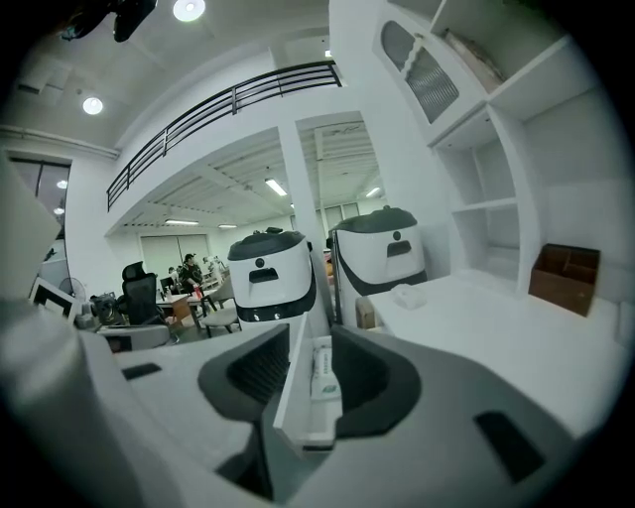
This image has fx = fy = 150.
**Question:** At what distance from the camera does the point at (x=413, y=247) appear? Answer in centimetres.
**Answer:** Approx. 78.3 cm

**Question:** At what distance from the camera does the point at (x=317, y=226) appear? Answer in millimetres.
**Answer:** Approx. 1479 mm

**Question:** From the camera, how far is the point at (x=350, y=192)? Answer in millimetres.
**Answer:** Approx. 4401 mm

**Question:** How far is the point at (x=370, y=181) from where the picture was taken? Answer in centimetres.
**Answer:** Approx. 419.3 cm

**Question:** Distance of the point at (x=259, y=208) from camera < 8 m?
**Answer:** Yep

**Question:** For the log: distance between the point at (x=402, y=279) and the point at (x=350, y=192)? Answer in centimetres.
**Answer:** Approx. 420.7 cm

